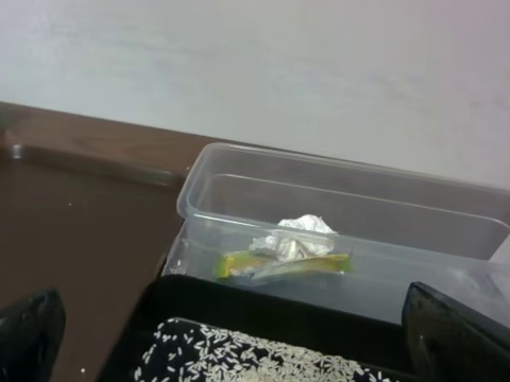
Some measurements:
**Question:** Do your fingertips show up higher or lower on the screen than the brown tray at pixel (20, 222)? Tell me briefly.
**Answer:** The fingertips are lower in the image.

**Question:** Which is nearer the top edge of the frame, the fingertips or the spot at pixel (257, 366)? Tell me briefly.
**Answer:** The fingertips are closer to the top edge than the spot at pixel (257, 366).

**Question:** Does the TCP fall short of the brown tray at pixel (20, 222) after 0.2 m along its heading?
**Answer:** Yes

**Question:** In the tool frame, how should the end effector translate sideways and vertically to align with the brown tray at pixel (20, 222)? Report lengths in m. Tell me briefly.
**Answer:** Shift 0.221 m left and 0.112 m down.

